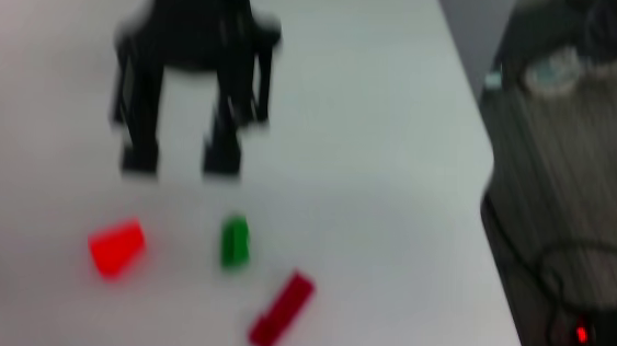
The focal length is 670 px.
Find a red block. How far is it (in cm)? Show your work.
Pixel: (114, 248)
Opposite edges: (93, 260), (144, 240)
Span in the image = √((144 − 93)² + (260 − 240)²) = 55 px
True span ≈ 3.2 cm
Distance = focal length × true span ÷ span in the image = 670 × 3.2 ÷ 55 = 39.0 cm
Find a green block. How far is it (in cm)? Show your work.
Pixel: (236, 231)
Opposite edges: (235, 216), (235, 268)
Span in the image = 268 − 216 = 52 px
True span ≈ 3.1 cm
Distance = focal length × true span ÷ span in the image = 670 × 3.1 ÷ 52 = 39.9 cm
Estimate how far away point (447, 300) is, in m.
0.392
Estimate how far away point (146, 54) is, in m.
0.307
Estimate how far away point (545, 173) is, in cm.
144.4
